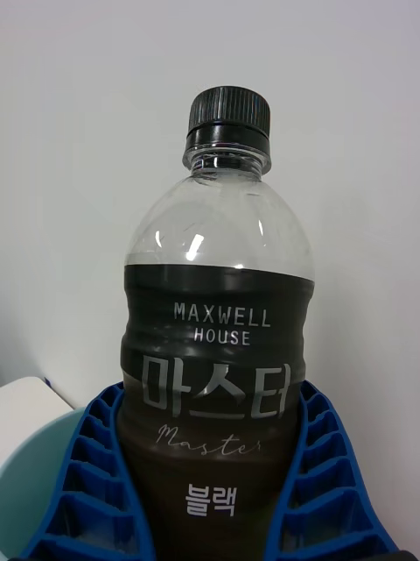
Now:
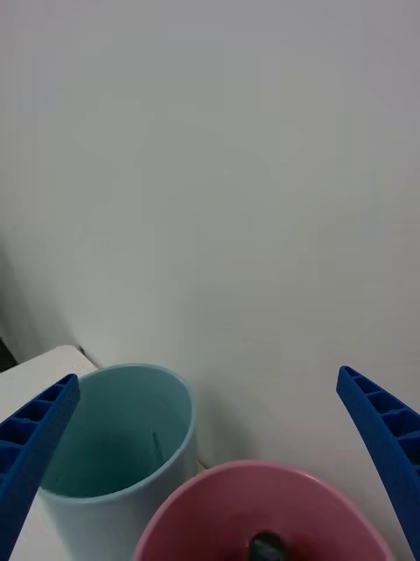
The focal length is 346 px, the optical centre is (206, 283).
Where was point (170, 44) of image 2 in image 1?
[173, 70]
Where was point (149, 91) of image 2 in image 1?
[147, 115]
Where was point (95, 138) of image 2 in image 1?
[84, 159]
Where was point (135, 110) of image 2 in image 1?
[130, 133]
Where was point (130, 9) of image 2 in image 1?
[132, 33]
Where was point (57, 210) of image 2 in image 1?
[34, 231]
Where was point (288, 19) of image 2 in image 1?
[301, 54]
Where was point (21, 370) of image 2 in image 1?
out of view
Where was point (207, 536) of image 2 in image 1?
out of view
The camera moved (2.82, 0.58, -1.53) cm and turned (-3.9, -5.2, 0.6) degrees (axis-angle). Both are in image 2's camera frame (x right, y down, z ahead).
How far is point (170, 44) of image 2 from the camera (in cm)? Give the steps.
In image 1: (173, 70)
Lens distortion: small
With the camera's turn undone = (173, 70) rotated by (3.9, 5.2, -0.6) degrees = (201, 37)
Parallax in x = 201 - 170 = 31 px
Pixels from centre = 201 - 206 = -5 px
Depth = (focal length * move right - pixels from centre * move ahead) / parallax = (346 * 2.82 - (-5) * (-1.53)) / 31 = (975.72 - 7.65) / 31 = 968.07 / 31 = 31.2 cm
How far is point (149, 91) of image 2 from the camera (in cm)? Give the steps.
In image 1: (147, 115)
Lens distortion: small
With the camera's turn undone = (147, 115) rotated by (3.9, 5.2, -0.6) degrees = (175, 88)
Parallax in x = 175 - 149 = 26 px
Pixels from centre = 175 - 206 = -31 px
Depth = (focal length * move right - pixels from centre * move ahead) / parallax = (346 * 2.82 - (-31) * (-1.53)) / 26 = (975.72 - 47.43) / 26 = 928.29 / 26 = 35.7 cm
